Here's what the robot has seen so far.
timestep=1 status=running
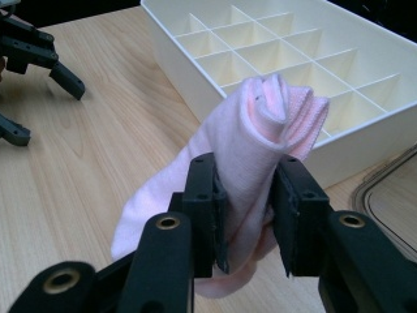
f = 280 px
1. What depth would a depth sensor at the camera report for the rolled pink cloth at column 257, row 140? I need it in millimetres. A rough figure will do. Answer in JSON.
{"estimate_mm": 80}
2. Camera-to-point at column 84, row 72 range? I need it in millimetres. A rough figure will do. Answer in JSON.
{"estimate_mm": 374}
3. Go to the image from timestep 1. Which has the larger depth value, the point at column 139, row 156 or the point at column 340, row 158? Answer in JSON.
{"estimate": "point at column 139, row 156"}
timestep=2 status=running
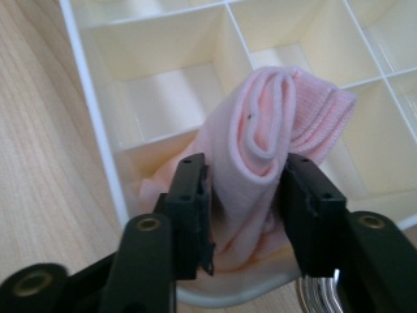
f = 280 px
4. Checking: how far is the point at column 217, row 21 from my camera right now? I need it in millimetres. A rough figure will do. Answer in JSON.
{"estimate_mm": 144}
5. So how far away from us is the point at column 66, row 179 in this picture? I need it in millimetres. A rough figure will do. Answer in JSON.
{"estimate_mm": 154}
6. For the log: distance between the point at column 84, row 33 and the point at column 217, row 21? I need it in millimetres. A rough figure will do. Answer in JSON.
{"estimate_mm": 67}
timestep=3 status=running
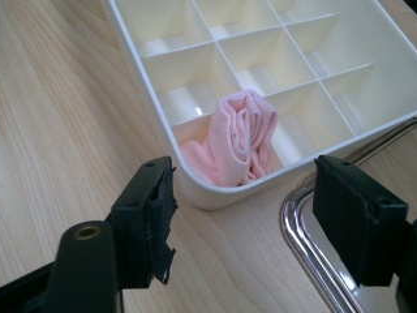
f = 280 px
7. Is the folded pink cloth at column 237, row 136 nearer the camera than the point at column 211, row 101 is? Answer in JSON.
{"estimate": true}
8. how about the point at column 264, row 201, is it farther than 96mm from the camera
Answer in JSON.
{"estimate": true}
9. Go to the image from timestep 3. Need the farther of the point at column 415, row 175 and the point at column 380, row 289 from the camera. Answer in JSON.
{"estimate": "point at column 415, row 175"}
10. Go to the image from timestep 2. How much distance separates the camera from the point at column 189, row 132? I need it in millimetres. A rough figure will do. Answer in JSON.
{"estimate_mm": 107}
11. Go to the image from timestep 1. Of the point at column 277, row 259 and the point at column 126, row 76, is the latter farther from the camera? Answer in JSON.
{"estimate": true}
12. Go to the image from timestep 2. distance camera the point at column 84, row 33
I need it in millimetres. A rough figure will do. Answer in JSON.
{"estimate_mm": 106}
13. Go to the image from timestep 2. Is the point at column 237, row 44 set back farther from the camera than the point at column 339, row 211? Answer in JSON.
{"estimate": true}
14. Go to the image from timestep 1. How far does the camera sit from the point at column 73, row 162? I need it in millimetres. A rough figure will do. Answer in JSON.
{"estimate_mm": 266}
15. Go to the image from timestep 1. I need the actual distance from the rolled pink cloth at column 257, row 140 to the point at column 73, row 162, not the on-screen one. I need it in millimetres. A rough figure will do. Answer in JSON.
{"estimate_mm": 232}
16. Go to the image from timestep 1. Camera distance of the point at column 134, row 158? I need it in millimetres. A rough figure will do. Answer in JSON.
{"estimate_mm": 268}
